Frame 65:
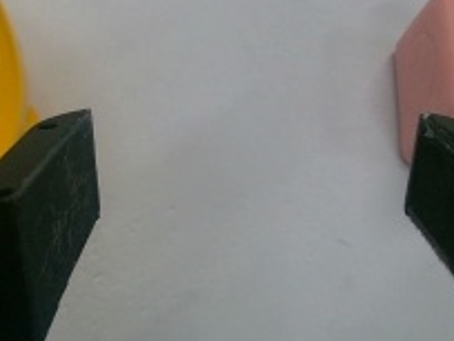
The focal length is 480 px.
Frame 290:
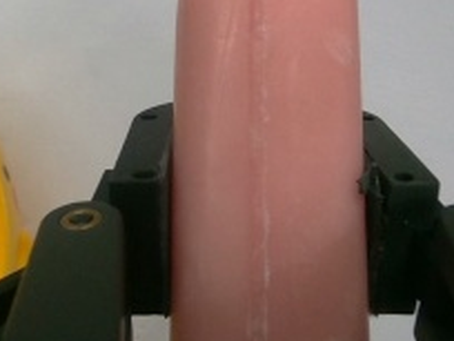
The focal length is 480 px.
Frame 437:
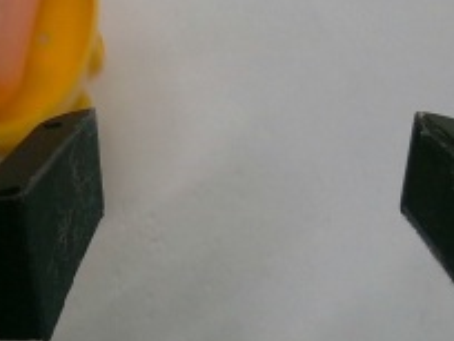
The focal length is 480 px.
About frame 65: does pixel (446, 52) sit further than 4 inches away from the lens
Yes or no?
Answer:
Yes
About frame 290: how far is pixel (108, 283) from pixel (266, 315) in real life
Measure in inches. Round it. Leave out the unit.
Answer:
1
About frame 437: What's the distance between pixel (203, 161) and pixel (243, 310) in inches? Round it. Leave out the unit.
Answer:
2
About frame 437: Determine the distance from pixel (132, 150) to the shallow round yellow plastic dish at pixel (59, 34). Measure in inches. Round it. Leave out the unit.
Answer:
2
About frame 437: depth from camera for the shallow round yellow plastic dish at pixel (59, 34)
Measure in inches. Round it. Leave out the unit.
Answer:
6
